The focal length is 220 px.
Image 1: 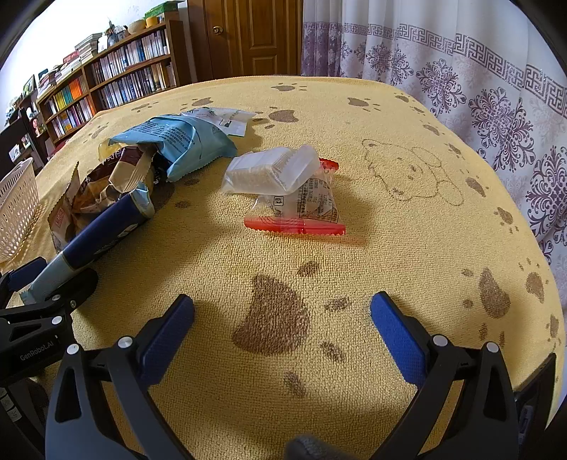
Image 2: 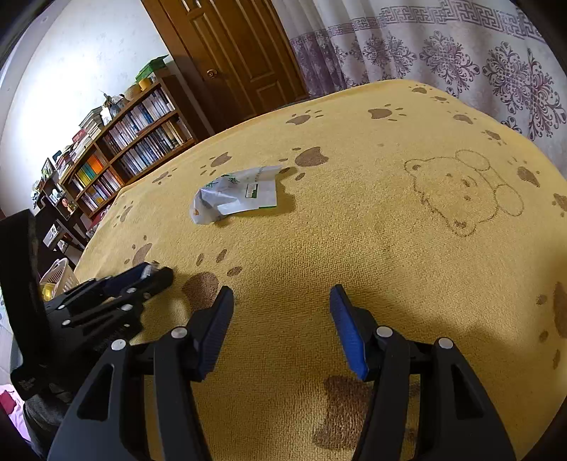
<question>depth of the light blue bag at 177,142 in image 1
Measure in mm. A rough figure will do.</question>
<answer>Approx. 147 mm.</answer>
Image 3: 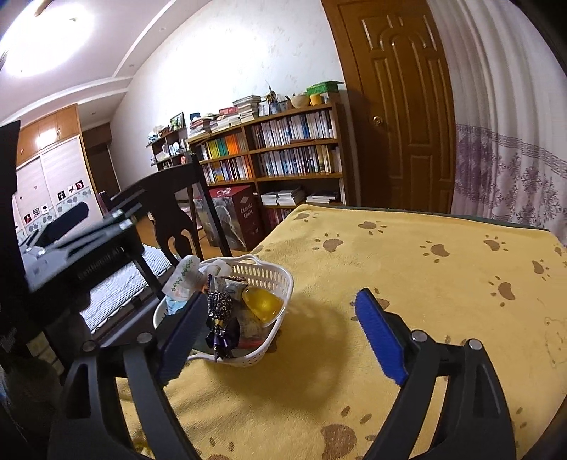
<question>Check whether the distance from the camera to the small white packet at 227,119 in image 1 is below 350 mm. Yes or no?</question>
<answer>Yes.</answer>
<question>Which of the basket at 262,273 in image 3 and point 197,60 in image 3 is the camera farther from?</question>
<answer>Point 197,60 in image 3.</answer>
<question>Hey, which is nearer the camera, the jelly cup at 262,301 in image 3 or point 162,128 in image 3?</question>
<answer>The jelly cup at 262,301 in image 3.</answer>
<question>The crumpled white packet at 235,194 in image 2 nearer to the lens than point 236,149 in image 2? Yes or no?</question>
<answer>Yes.</answer>
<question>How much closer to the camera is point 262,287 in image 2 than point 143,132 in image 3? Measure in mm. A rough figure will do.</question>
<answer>2771 mm.</answer>
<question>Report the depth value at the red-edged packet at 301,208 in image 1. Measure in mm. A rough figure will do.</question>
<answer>Approx. 126 mm.</answer>
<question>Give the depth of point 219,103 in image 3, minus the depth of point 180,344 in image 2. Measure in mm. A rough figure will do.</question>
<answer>1885 mm.</answer>
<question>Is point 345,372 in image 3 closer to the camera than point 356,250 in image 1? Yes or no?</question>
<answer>No.</answer>
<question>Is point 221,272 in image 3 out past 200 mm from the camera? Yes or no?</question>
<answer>Yes.</answer>
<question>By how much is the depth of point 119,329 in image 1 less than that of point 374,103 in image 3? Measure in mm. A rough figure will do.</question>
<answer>1202 mm.</answer>
